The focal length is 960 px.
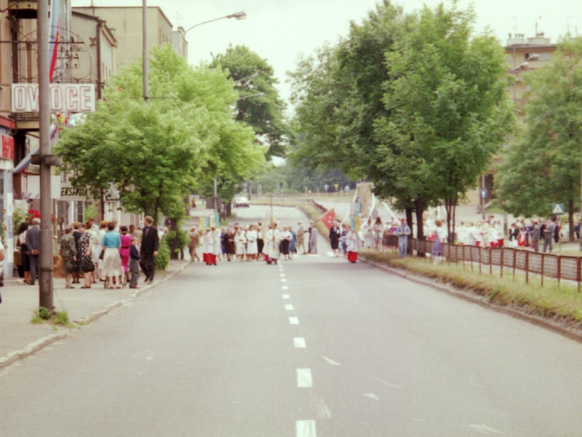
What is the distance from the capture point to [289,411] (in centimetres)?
769

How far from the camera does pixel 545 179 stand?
61624mm

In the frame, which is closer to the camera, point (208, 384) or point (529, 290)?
point (208, 384)

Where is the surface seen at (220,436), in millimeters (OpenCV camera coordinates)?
(-493, 1518, 6658)

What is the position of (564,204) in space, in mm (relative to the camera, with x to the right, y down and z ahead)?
(18076, -905, 63318)

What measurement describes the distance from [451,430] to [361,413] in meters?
0.90

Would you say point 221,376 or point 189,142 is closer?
point 221,376

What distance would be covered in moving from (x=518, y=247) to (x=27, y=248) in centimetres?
3289

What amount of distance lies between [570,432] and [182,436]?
110 inches

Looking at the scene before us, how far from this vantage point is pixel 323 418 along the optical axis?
7368mm

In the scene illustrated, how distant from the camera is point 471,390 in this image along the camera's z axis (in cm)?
887

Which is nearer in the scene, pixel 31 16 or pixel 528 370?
pixel 528 370

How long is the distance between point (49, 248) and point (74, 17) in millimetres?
36813

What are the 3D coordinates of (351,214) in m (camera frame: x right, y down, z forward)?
(3.88, -0.23, 61.61)

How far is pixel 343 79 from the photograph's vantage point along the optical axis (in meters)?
43.1

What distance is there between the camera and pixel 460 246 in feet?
94.2

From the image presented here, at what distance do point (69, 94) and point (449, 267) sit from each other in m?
12.8

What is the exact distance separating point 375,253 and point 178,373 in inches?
1319

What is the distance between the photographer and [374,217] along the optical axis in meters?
71.8

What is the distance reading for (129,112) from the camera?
98.9ft

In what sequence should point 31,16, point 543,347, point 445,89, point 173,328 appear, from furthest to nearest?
point 445,89 → point 31,16 → point 173,328 → point 543,347

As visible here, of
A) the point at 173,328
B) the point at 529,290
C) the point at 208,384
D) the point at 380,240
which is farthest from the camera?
the point at 380,240

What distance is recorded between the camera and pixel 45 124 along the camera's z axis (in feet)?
50.0
